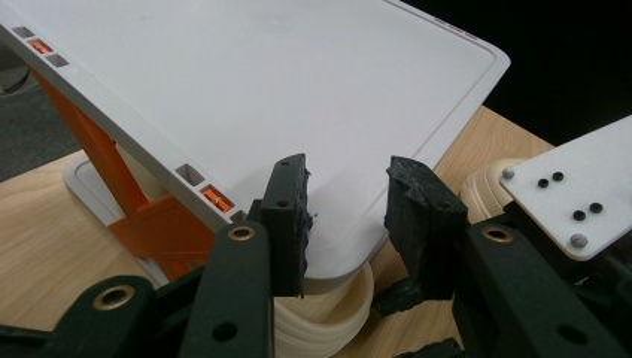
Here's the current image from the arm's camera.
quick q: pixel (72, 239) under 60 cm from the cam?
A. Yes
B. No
A. Yes
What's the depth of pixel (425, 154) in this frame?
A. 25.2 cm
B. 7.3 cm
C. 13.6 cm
C. 13.6 cm
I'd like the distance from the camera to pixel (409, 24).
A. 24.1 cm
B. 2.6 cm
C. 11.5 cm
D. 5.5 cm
A. 24.1 cm
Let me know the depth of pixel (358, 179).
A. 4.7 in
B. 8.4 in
A. 4.7 in
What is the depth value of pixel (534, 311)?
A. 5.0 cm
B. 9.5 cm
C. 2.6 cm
A. 5.0 cm
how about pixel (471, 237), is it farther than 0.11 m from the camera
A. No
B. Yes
A. No
